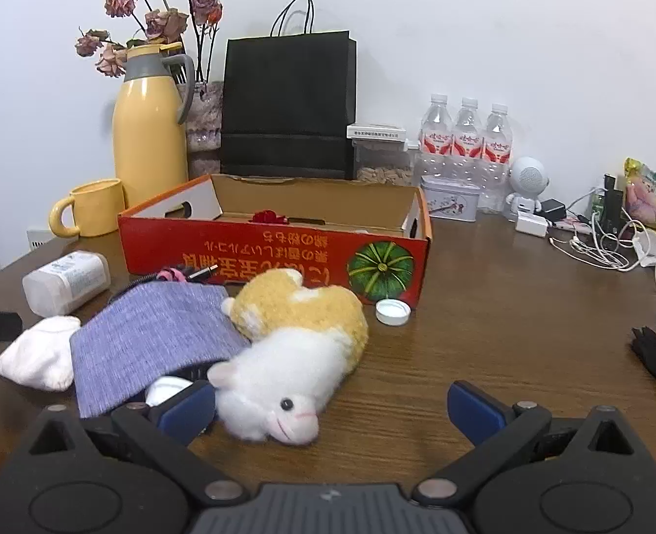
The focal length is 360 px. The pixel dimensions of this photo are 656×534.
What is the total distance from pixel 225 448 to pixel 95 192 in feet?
1.571

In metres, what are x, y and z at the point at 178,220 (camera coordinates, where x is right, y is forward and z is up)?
(-0.146, 0.334, 0.047)

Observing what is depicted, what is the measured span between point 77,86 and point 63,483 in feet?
3.835

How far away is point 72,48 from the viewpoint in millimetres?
740

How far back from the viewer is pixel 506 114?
0.612 m

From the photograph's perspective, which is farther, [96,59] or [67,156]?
[67,156]

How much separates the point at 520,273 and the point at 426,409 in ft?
0.937

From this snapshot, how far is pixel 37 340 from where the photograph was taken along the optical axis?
8.96 inches

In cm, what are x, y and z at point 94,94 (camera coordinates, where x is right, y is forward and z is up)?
(-65.7, 79.4, 50.3)

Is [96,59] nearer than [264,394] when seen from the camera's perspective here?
No

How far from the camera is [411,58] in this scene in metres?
0.638

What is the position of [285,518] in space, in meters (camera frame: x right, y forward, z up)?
(-0.007, 0.046, -0.038)

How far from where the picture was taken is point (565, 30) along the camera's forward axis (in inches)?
20.63

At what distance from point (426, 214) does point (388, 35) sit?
0.492m

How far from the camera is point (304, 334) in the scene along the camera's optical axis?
8.16 inches

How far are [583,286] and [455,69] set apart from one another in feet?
1.598

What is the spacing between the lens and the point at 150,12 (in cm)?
49.9

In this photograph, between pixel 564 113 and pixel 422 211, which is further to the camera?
pixel 564 113

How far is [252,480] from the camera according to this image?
16.6cm

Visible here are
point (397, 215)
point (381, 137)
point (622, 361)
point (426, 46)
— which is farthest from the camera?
point (426, 46)

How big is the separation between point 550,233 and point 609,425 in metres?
0.644

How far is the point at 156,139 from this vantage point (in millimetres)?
543

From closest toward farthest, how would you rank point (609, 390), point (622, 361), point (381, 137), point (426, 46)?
point (609, 390) → point (622, 361) → point (381, 137) → point (426, 46)
